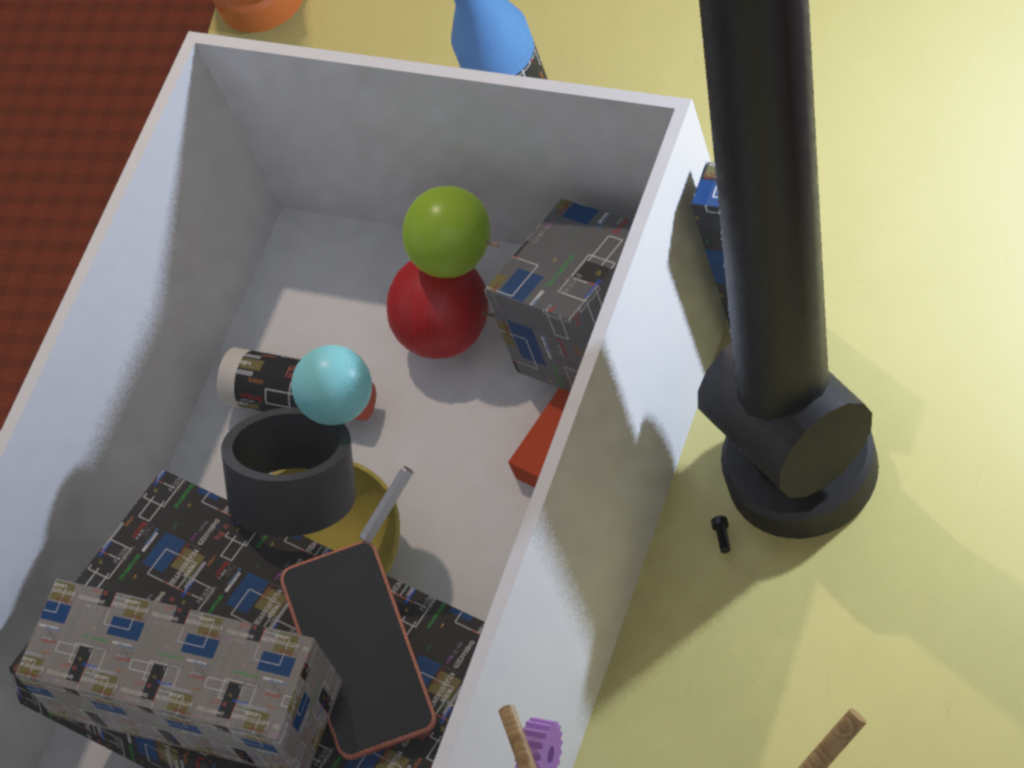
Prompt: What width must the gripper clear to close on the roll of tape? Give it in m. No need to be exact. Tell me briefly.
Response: Just about 0.1 metres.

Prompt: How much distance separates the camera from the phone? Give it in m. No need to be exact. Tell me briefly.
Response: Approximately 1.9 metres.

